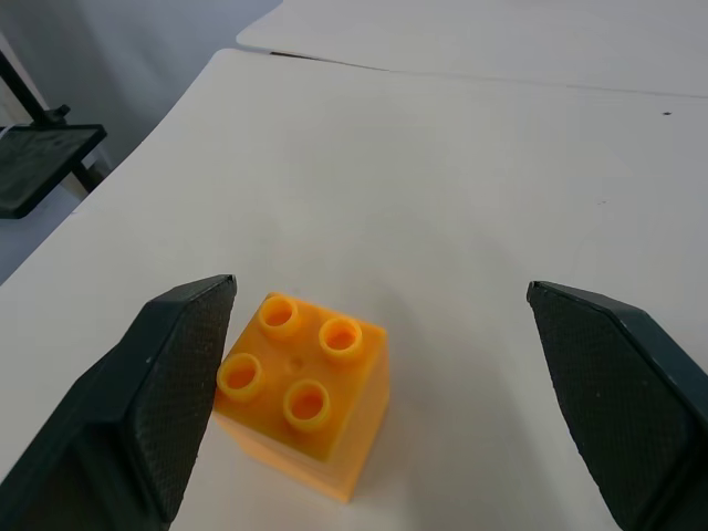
**Is pixel (x=600, y=444) or is pixel (x=407, y=395) the farther one from the camera?**
pixel (x=407, y=395)

**Is pixel (x=279, y=310) or is pixel (x=613, y=357) the farther one from the camera?**
pixel (x=279, y=310)

**Now find how far pixel (x=600, y=444) is from pixel (x=254, y=364). [cm] Round it.**
7 cm

